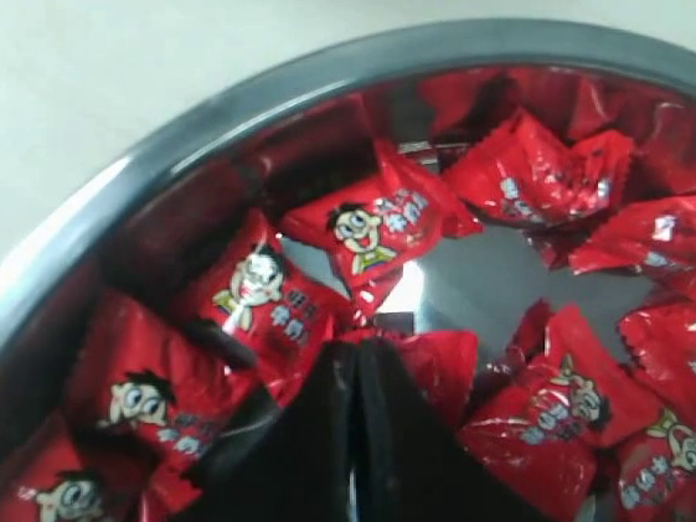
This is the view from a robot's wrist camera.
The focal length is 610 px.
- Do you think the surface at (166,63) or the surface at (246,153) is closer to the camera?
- Looks like the surface at (246,153).
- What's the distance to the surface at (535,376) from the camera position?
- The depth is 139mm.
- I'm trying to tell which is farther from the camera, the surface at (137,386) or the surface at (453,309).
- My answer is the surface at (453,309).
